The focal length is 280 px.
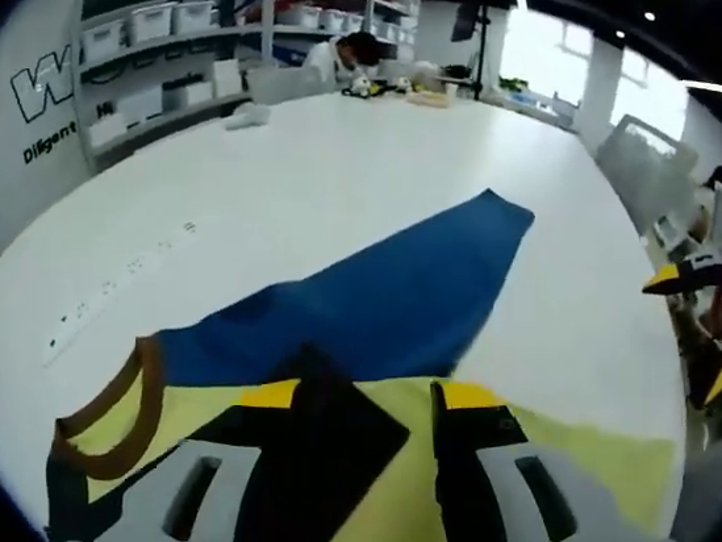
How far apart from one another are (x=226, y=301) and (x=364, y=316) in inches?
4.49

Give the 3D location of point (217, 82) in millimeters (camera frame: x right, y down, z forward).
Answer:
(-1097, -1387, 1535)

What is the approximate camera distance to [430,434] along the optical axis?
14.1 centimetres

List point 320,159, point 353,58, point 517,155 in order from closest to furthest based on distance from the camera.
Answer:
point 320,159, point 517,155, point 353,58

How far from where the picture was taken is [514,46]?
10.506 ft

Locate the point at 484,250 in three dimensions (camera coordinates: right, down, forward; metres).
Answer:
(0.127, -0.020, 0.268)

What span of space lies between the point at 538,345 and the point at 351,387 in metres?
0.15

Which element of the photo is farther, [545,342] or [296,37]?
[296,37]

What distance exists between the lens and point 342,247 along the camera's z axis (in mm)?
268

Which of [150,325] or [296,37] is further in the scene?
[296,37]

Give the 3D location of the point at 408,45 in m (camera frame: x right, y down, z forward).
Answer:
(0.685, -3.410, 3.180)

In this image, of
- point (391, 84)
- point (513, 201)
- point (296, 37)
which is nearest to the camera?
point (513, 201)

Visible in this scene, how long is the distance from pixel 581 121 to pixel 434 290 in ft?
18.40

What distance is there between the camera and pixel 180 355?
0.539 feet

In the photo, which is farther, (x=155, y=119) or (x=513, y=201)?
(x=155, y=119)

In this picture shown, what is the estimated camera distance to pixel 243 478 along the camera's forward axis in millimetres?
50

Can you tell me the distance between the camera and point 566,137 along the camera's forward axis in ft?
3.06

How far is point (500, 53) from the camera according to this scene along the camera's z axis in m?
3.41

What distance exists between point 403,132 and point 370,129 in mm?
78

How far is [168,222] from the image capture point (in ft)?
0.97

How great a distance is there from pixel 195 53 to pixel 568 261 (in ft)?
9.40

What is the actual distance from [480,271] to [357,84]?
1087 millimetres

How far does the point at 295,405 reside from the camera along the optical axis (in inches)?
3.49
